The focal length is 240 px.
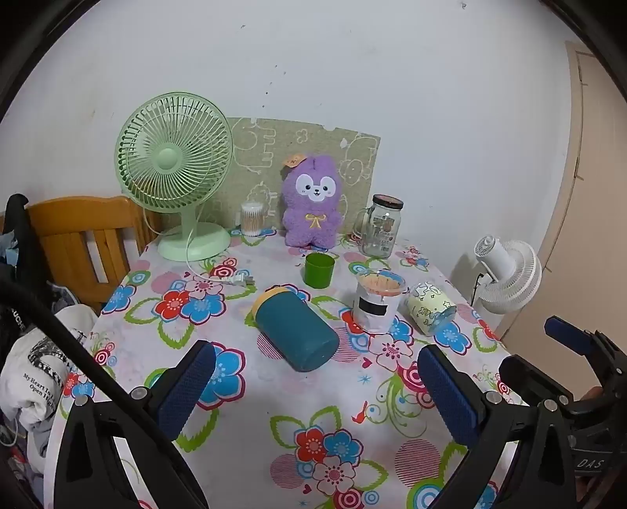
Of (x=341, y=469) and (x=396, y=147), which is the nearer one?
(x=341, y=469)

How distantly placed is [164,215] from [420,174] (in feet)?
2.357

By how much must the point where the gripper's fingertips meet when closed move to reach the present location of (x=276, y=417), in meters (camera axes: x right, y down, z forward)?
(-0.041, 0.115, 0.086)

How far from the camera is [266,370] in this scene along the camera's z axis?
26.7 centimetres

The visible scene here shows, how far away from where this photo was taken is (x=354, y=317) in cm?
36.0

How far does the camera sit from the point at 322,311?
0.365 m

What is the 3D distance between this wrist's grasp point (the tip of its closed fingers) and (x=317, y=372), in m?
0.168

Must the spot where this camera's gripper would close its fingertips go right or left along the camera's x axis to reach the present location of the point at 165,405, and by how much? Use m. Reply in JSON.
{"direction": "left", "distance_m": 0.051}

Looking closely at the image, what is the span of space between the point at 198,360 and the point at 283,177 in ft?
1.769

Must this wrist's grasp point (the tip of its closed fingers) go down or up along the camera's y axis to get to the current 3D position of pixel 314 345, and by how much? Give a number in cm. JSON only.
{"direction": "down", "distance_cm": 4.4}

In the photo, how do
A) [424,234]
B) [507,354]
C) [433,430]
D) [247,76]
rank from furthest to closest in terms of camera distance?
[424,234] → [247,76] → [507,354] → [433,430]

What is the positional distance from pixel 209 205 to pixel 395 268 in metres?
0.482

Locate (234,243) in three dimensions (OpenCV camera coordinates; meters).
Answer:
(-0.185, -0.068, 0.526)

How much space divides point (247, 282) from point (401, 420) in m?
0.314

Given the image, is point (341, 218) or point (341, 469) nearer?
point (341, 469)

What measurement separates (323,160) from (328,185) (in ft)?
0.225

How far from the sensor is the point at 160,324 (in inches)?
11.37

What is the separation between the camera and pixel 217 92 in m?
0.401

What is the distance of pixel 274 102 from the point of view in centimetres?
44.8

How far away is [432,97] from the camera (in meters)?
0.482

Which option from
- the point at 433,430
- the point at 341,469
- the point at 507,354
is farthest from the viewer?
the point at 507,354

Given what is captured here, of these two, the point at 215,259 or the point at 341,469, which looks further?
the point at 215,259

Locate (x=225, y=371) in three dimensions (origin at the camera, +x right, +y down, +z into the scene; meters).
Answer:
(-0.107, 0.116, 0.254)

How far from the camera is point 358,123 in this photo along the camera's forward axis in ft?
1.674

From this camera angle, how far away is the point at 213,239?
0.484 m

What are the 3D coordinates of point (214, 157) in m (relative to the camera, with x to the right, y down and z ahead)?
(-0.163, -0.188, 0.332)

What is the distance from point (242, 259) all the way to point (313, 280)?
0.157 m
